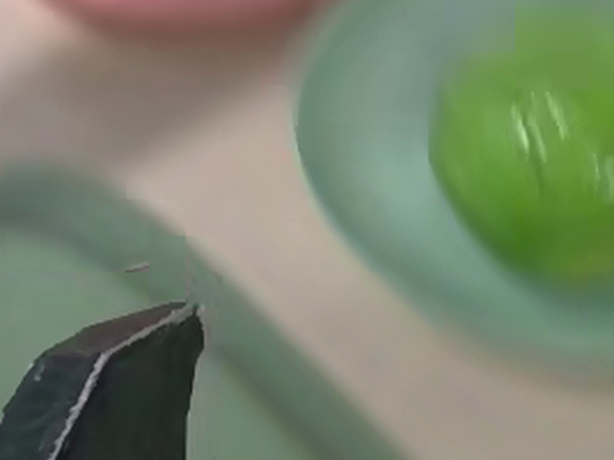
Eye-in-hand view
What distance is the surface at 104,65 from the camera at? [cm] roughly 33.1 centimeters
What distance is the surface at 413,385 from the camera at? [cm] roughly 23.4 centimeters
What distance is the surface at 264,49 from the camera at? [cm] roughly 32.6 centimeters
What distance is the surface at 434,378 from the camera at? [cm] roughly 23.4 centimeters
